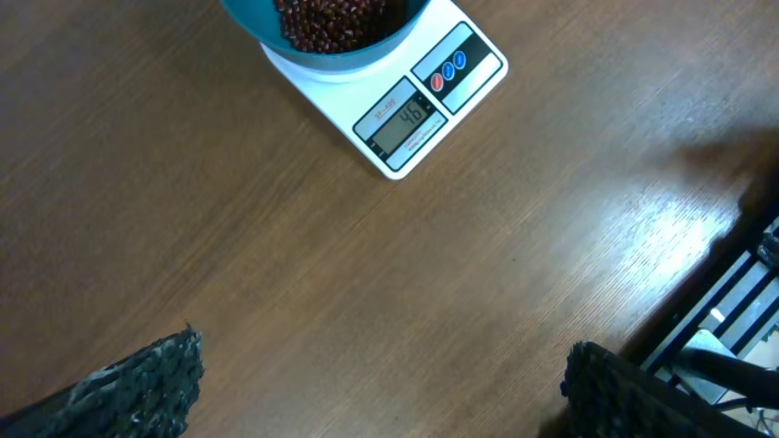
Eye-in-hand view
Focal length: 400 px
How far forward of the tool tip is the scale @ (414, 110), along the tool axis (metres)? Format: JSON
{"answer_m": 0.286}

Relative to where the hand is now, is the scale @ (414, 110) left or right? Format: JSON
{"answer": "right"}

